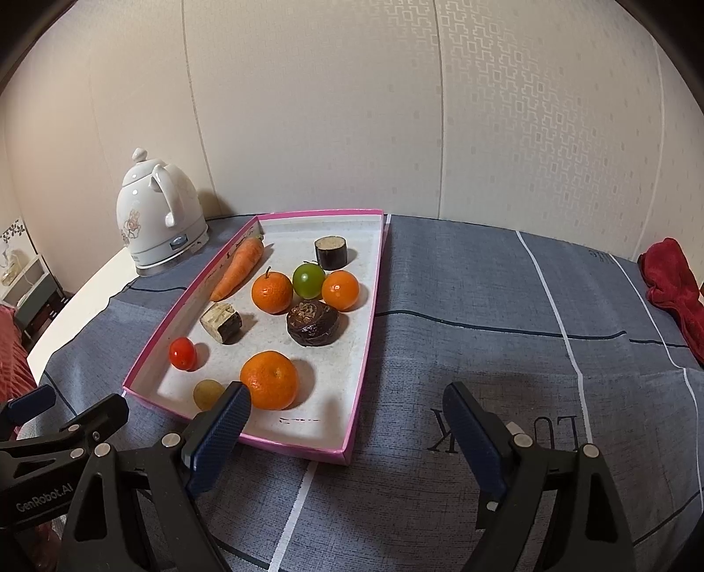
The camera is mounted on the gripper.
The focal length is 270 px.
**Question:** What is the distance between the camera and pixel (132, 274)? A rough figure will do.
**Answer:** 366 mm

**Question:** Distance to pixel (395, 206) exceeds distance to pixel (281, 474) by how much? A rough figure will do.
**Answer:** 239 mm

**Question:** I'm trying to figure out if pixel (505, 388) or pixel (255, 153) is closer to the camera. Which?
**Answer:** pixel (505, 388)

